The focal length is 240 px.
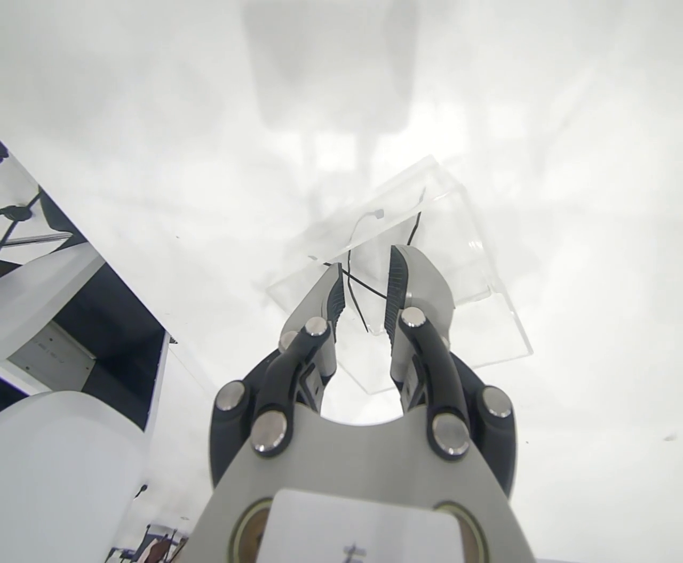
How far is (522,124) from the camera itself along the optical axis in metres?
0.104

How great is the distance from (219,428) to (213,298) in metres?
0.136

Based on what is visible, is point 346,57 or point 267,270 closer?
point 346,57

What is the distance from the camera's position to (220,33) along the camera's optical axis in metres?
0.097

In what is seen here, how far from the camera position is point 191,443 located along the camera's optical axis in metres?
1.923

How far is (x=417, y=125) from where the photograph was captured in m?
0.107

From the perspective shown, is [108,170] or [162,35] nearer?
[162,35]

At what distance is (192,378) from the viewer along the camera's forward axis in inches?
58.92

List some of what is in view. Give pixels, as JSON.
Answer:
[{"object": "black zip tie", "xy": [367, 216]}, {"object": "clear plastic tray", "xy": [480, 299]}]

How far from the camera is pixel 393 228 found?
13.4 cm

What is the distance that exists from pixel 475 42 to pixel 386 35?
1.36 inches

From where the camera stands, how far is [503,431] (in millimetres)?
62

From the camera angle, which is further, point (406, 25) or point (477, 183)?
point (477, 183)

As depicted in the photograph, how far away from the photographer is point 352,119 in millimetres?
109

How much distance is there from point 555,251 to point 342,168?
12.5cm

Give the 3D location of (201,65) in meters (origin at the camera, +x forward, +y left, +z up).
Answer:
(0.103, 0.070, 0.086)

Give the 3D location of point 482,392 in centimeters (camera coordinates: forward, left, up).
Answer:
(6.9, -3.5, -3.8)

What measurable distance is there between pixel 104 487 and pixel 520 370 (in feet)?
1.234
